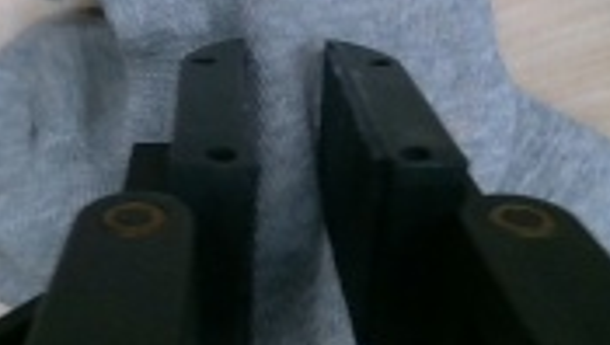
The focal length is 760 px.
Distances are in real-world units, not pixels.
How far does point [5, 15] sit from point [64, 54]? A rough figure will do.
About 1 in
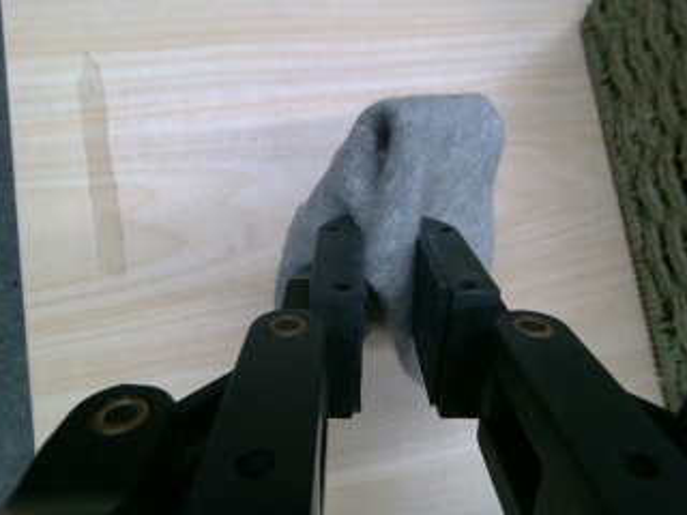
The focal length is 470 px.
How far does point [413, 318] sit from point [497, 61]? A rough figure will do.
About 6 in
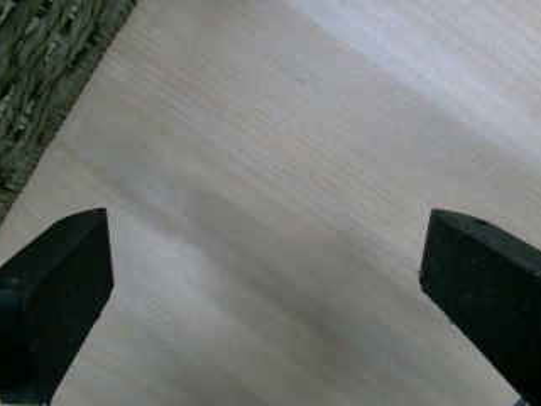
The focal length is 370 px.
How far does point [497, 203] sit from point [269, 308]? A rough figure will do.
About 3 in
